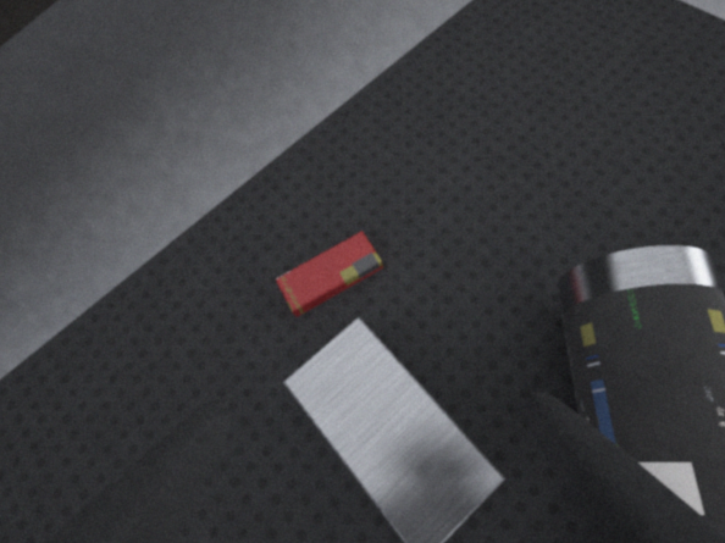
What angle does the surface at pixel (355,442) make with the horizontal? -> 0 deg.
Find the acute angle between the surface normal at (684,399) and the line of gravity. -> 12 deg.
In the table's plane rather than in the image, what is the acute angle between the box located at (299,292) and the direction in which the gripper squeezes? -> 28 deg.
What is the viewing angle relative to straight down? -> 25 deg.
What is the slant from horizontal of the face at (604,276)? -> 41 deg.
